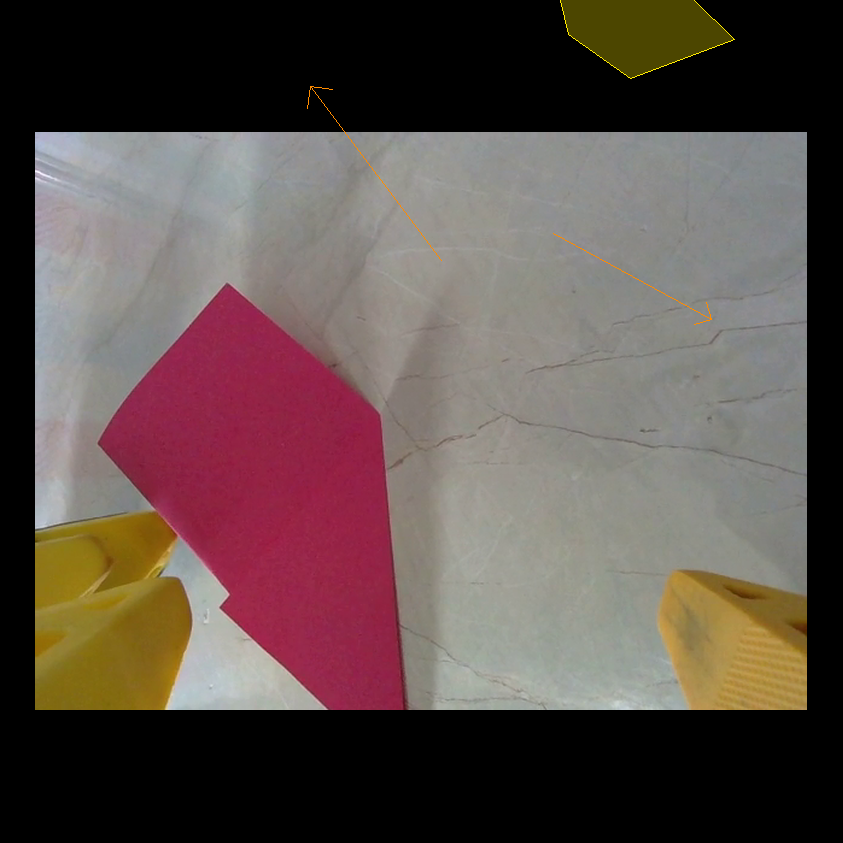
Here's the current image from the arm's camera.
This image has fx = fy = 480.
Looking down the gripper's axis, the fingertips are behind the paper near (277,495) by 9.1 cm.
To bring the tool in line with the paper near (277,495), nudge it left.
